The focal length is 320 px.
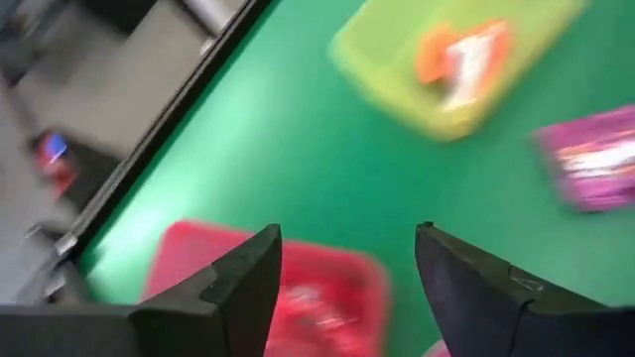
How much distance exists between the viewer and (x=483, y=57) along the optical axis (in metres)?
0.25

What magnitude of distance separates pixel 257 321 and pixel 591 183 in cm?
23.9

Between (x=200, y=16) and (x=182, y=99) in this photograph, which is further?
(x=200, y=16)

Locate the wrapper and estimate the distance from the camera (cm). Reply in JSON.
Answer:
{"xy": [309, 301], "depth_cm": 23.2}

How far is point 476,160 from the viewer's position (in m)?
0.26

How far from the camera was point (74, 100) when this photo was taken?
2.21m

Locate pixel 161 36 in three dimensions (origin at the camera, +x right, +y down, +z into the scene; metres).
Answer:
(-1.024, -0.938, 2.053)

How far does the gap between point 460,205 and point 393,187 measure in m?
0.06

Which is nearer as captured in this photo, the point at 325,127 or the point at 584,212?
the point at 584,212

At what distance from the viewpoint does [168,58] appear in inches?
76.38

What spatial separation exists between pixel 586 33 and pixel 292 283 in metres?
0.31

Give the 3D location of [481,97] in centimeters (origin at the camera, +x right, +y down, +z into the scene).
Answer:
(10.4, -5.4, 20.6)

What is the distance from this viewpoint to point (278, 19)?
15.95 inches

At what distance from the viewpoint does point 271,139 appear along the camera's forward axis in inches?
13.56

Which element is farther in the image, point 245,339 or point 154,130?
point 154,130

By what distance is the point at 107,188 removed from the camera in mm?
402

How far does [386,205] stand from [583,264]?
0.450 feet

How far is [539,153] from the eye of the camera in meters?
0.24
